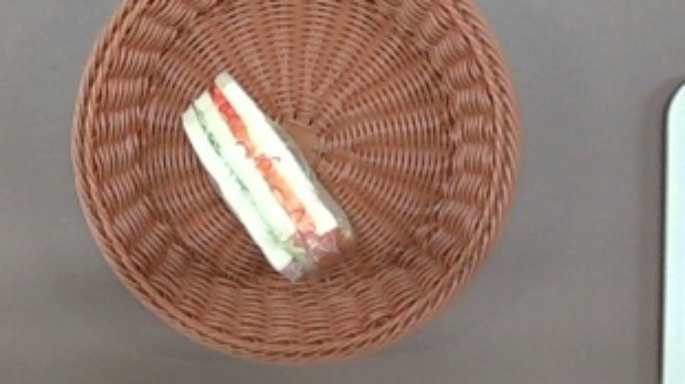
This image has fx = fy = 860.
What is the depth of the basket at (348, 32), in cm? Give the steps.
Real size ≈ 29.2 cm
Opposite edges: (74, 140), (518, 140)
Size in pixels = 518 − 74 = 444 px
Distance = focal length × real size / size in pixels = 860 × 29.2 / 444 = 56.6 cm
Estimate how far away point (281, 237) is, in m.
0.537
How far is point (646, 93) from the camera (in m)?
0.605
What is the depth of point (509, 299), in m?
0.634
